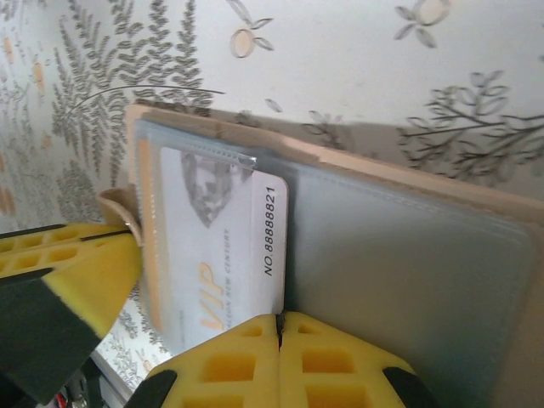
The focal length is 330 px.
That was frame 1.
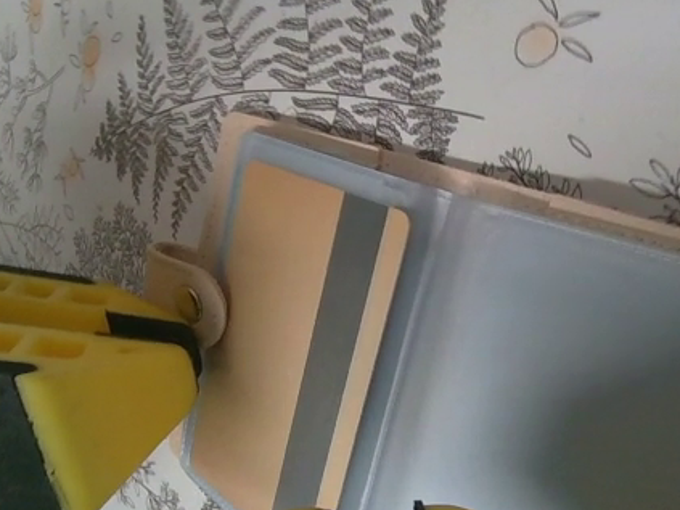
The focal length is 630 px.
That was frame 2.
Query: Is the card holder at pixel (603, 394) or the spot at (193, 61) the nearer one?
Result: The card holder at pixel (603, 394).
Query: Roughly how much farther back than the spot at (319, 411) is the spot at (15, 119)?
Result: About 149 mm.
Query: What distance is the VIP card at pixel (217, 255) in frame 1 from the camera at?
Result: About 102 mm.
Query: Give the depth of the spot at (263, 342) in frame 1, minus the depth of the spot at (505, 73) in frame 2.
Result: -49 mm.
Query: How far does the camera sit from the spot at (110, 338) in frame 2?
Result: About 142 mm.
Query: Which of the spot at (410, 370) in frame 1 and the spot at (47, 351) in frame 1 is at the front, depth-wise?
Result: The spot at (410, 370) in frame 1.
